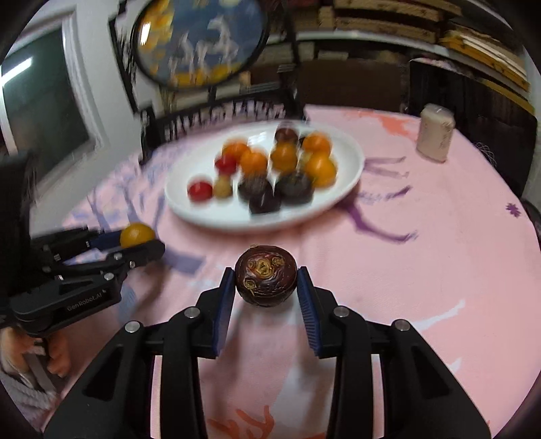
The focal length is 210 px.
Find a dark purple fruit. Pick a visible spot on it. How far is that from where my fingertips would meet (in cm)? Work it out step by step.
Where the fingertips would meet: at (269, 278), depth ≈ 12.9 cm
Dark purple fruit: at (266, 280), depth ≈ 11.3 cm
Ahead = object depth - fingertip depth = 11.3 - 12.9 = -1.6 cm
Right of the fingertips ≈ -0.2 cm
Down from the fingertips ≈ -0.3 cm
Distance = √(ahead² + right² + down²) = √((-1.6)² + (-0.2)² + (-0.3)²) = 1.6 cm
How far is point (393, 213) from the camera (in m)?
0.19
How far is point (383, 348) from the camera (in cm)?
6.3
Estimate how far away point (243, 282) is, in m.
0.12
